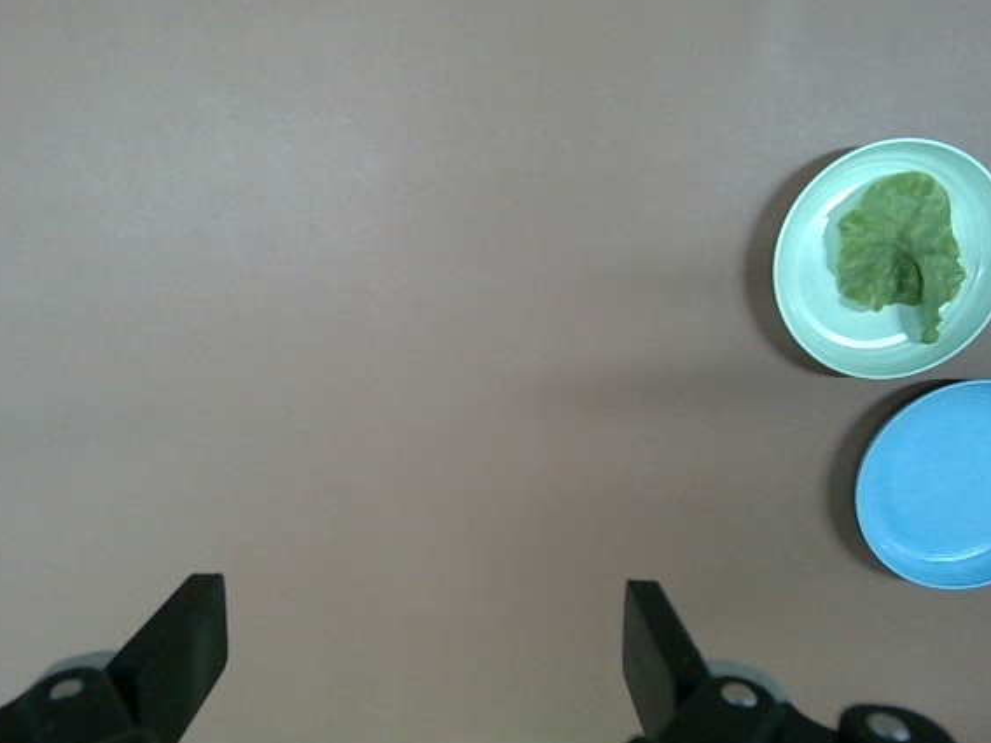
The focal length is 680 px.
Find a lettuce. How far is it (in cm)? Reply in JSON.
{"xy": [900, 252], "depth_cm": 57.1}
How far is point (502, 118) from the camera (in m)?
0.561
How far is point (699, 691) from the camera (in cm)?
11.0
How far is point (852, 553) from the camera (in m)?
0.631
